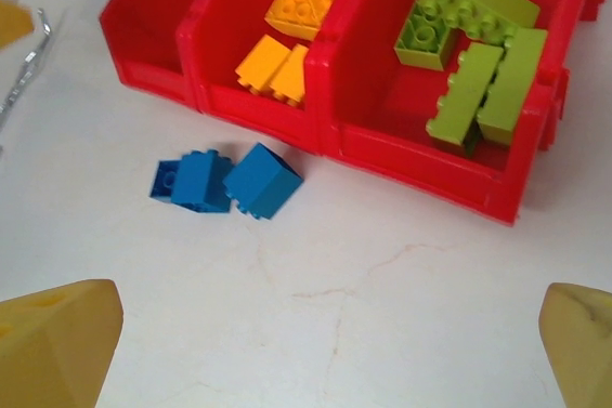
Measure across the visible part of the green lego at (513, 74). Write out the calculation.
Actual span ≈ 6.5 cm
Edges: (490, 140), (529, 30)
Span in the image = √((529 − 490)² + (140 − 30)²) = 117 px
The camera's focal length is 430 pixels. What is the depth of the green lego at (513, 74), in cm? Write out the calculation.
Depth = focal length × actual span / span in the image = 430 × 6.5 / 117 = 23.9 cm
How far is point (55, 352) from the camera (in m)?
0.074
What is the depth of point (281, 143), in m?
0.330
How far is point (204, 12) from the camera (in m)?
0.303
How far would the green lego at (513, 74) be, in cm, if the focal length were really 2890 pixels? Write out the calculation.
Depth = focal length × actual span / span in the image = 2890 × 6.5 / 117 = 160.6 cm
